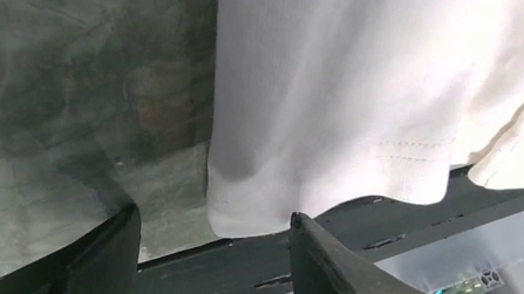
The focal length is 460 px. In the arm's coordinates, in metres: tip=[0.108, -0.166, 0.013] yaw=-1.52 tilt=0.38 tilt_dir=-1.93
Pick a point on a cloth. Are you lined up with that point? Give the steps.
Cloth: pixel (414, 31)
Spot straight below the gripper: (213, 219)
Gap right in the image: about 0.052 m
Gap up in the image: about 0.061 m
Image right, in the arm's axes = (cos(yaw), sin(yaw)) = (cos(-1.52), sin(-1.52)) = (0.051, -0.999)
Image up, in the arm's axes = (-sin(yaw), cos(yaw)) = (0.999, 0.051)
Move = gap right * image right + gap up * image up = 0.052 * (0.051, -0.999) + 0.061 * (0.999, 0.051) = (0.064, -0.049) m
Goal = tip + move = (0.108, -0.166) + (0.064, -0.049) = (0.172, -0.215) m
Length of the move = sqrt(0.064^2 + (-0.049)^2) = 0.081 m
Lined up (within 0.02 m)? 0.081 >= 0.02, so no
